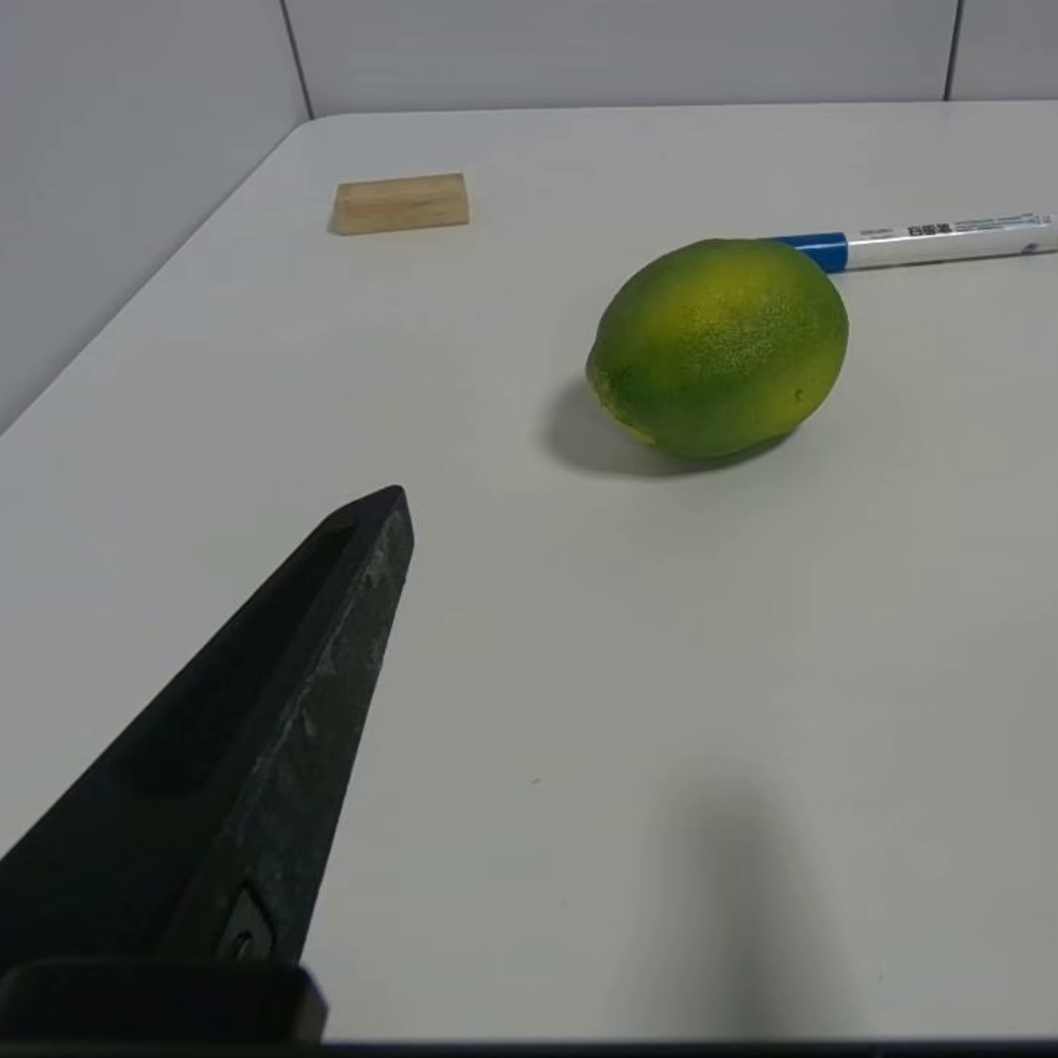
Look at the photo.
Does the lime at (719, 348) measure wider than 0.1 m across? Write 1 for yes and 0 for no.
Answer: 0
